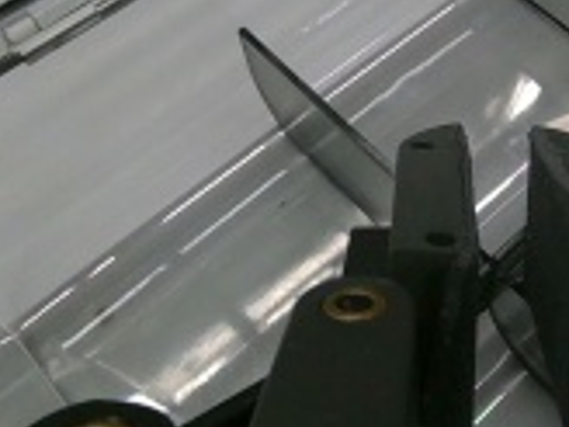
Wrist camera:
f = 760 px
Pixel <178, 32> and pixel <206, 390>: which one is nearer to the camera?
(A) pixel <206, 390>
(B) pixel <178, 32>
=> (A) pixel <206, 390>
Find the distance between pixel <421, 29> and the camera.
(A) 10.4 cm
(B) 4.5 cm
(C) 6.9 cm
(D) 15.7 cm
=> (D) 15.7 cm
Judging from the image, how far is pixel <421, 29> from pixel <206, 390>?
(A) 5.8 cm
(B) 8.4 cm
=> (B) 8.4 cm
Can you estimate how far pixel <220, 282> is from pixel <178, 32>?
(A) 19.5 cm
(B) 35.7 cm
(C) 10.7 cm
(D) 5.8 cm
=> (D) 5.8 cm
